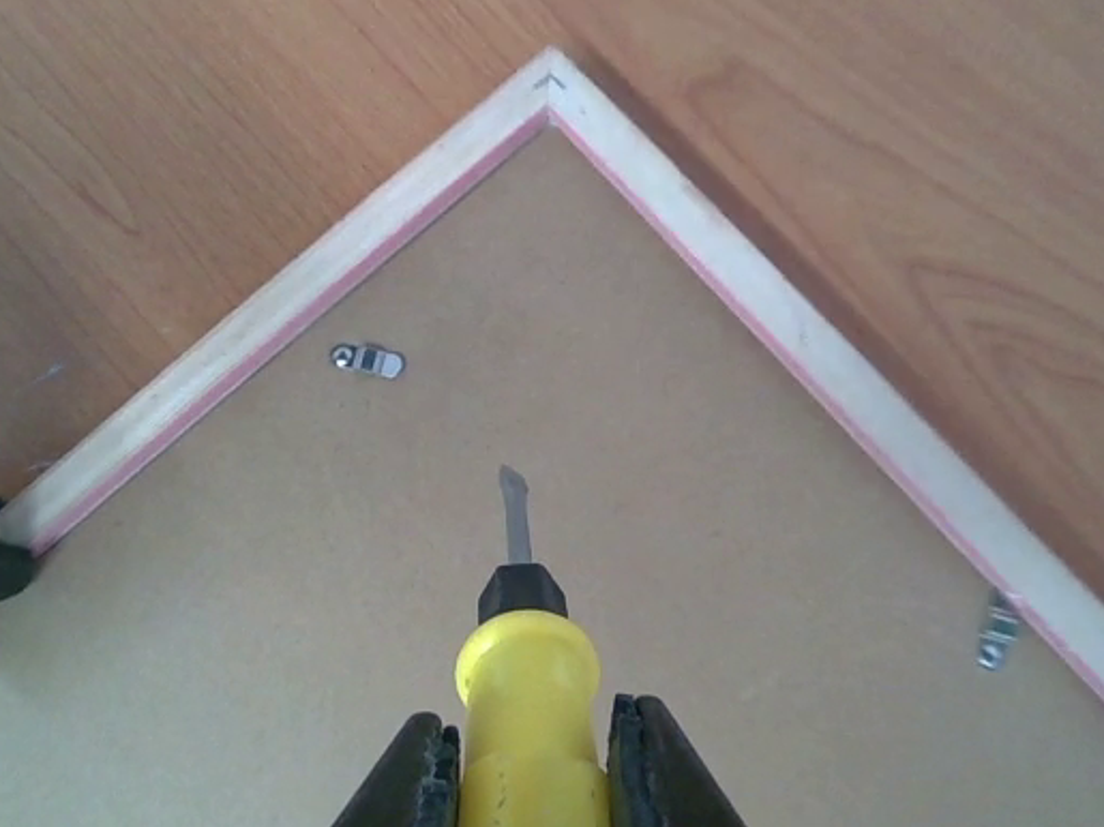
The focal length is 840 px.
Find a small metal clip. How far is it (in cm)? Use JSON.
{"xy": [1000, 624], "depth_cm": 23.8}
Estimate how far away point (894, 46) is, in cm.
26.9
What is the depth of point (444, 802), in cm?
7.0
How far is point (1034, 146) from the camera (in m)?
0.260
